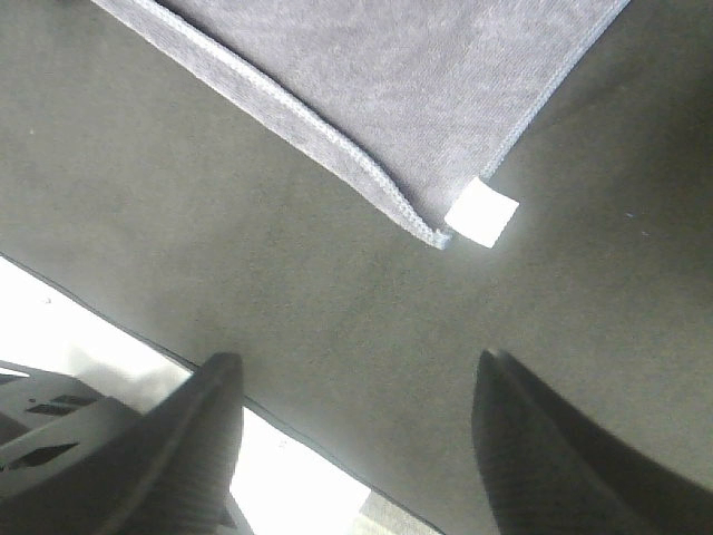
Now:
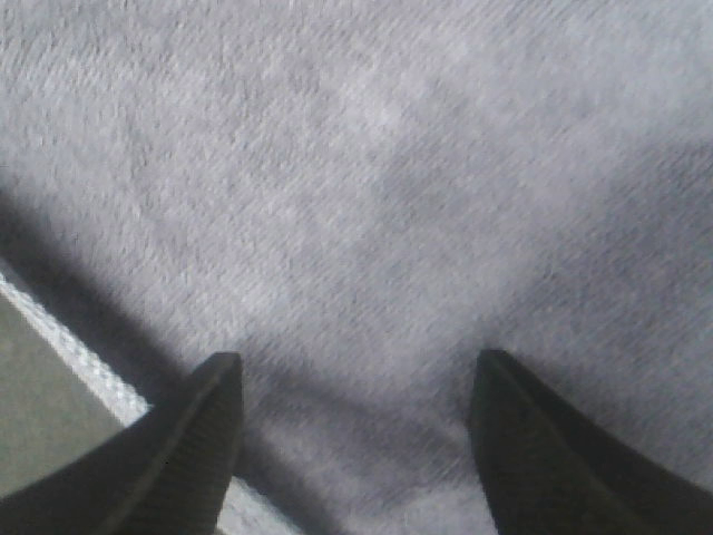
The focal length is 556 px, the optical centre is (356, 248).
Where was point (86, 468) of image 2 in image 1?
on the gripper
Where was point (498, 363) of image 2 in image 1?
on the gripper
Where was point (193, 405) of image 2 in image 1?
on the gripper
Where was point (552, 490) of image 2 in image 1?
on the gripper
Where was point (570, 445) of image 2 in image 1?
on the gripper
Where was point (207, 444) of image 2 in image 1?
on the gripper
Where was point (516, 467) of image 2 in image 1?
on the gripper
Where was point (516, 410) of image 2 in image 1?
on the gripper
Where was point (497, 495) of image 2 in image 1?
on the gripper
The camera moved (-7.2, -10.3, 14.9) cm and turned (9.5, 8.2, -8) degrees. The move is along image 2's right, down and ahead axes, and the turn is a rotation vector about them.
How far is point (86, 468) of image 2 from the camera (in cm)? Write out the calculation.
Match in image 1: it moves with the camera, so can't triangulate
Depth ≈ 7.4 cm
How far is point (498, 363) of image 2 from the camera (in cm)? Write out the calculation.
Match in image 1: it moves with the camera, so can't triangulate
Depth ≈ 10.9 cm
